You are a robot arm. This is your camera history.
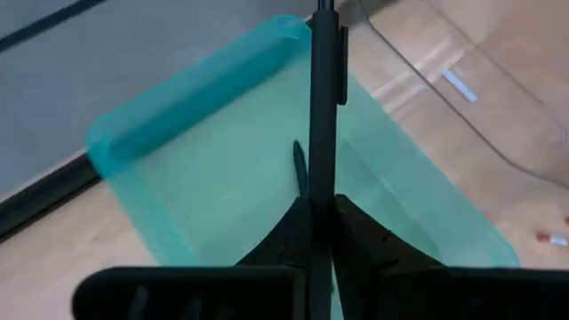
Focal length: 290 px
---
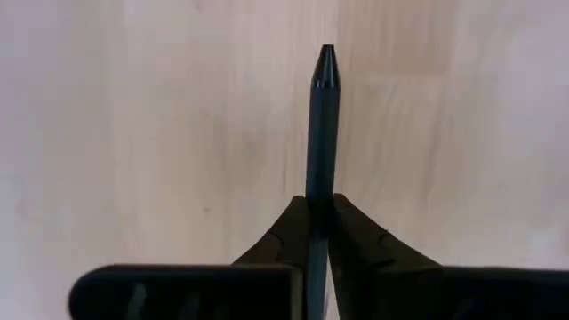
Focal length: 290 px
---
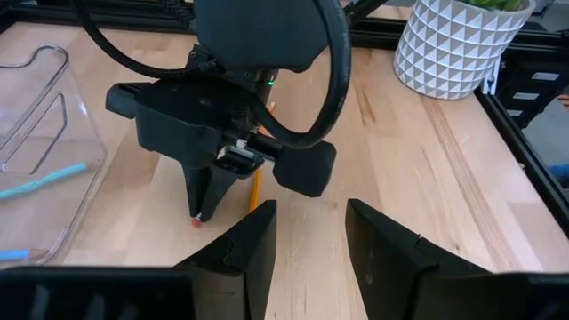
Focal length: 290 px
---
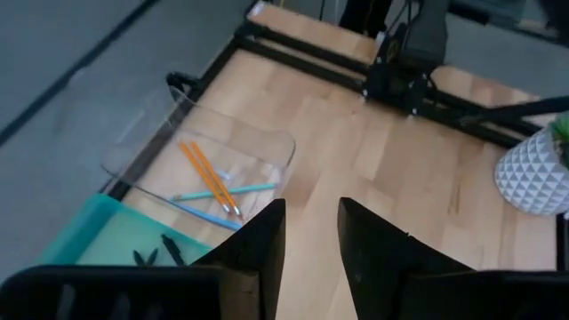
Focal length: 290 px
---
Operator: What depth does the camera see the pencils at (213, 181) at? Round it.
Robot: 51 centimetres
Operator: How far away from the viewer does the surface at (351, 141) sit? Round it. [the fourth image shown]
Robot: 57 centimetres
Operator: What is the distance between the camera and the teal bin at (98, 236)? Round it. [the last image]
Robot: 45 centimetres
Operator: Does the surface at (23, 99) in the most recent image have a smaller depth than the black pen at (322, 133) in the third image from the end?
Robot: No
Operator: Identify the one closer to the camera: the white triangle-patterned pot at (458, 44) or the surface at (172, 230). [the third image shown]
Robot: The surface at (172, 230)
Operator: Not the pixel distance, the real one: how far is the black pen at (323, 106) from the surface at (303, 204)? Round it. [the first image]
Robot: 3 centimetres
